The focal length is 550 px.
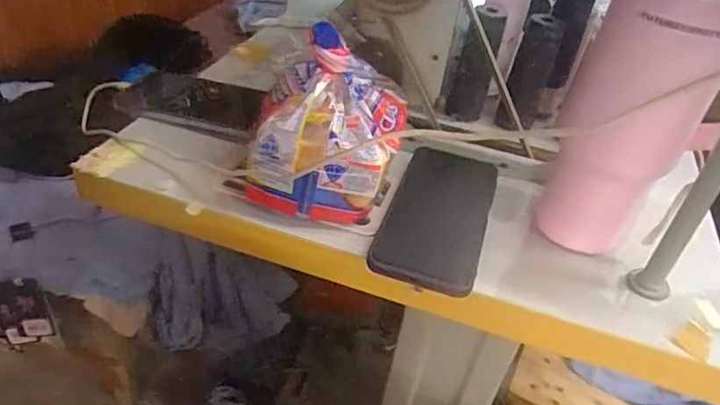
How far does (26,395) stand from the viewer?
1.014 m

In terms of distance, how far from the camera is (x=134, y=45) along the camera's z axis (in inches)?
42.65

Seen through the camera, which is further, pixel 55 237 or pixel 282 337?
pixel 282 337

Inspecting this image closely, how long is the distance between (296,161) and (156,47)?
2.603 ft

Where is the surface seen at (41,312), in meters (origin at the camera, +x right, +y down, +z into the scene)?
(-0.434, 0.150, 0.744)

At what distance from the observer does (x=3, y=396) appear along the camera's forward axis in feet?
3.318

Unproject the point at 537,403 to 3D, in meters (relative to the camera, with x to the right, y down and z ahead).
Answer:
(0.214, 0.243, 0.660)

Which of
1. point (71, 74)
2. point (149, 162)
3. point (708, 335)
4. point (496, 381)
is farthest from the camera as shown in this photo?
point (71, 74)

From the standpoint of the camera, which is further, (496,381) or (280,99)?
(496,381)

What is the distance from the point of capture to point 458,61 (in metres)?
0.576

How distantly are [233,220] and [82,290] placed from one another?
16.00 inches

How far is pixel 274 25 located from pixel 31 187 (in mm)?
378

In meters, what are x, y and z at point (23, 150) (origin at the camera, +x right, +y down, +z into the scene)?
(-0.441, -0.067, 0.713)

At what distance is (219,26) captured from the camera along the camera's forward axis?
126.1 cm

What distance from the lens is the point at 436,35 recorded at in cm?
53.8

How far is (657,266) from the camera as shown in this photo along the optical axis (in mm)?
403

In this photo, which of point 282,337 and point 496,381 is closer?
point 496,381

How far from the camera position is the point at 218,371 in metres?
1.156

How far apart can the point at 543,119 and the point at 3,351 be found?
3.437ft

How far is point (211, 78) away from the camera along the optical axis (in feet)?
1.892

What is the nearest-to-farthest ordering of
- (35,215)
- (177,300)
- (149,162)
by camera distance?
(149,162)
(35,215)
(177,300)

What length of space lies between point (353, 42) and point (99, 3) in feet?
2.717

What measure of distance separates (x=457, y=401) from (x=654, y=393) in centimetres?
23.9
